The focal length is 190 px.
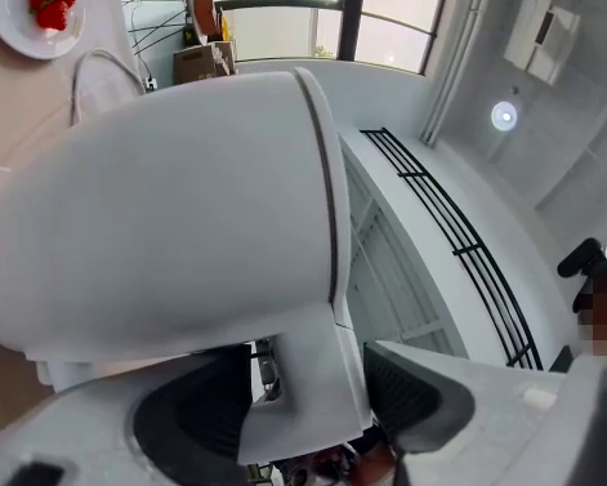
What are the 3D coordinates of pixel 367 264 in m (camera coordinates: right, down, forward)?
(1.247, 0.422, 3.632)

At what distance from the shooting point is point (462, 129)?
11.515 feet

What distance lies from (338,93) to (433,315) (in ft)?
12.747

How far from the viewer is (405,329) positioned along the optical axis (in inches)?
101.44

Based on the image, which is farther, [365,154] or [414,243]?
[365,154]

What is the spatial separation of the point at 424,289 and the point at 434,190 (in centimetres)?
185.4

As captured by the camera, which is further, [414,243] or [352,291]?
[352,291]

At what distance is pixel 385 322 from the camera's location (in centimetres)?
313.5

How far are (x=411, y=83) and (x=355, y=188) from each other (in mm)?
2575

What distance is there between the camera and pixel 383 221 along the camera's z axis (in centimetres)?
298.3

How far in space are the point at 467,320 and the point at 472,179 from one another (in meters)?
3.232

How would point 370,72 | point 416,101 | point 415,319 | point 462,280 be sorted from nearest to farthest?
point 462,280, point 415,319, point 370,72, point 416,101

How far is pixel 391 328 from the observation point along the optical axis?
298.3 centimetres

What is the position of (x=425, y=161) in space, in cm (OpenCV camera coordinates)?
(248.5, -168.7, 342.4)

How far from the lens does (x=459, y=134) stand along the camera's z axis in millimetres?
3614

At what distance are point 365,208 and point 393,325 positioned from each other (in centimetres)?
205.6

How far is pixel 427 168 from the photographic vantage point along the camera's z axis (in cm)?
327.8

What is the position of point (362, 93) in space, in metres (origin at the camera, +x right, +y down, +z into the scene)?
(1.099, -2.862, 3.108)

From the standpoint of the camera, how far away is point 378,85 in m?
2.998

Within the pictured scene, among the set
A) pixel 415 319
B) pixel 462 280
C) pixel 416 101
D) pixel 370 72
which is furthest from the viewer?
pixel 416 101

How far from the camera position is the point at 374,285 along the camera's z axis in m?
3.468

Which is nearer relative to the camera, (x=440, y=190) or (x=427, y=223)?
(x=427, y=223)

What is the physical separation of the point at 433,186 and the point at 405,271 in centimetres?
169.9
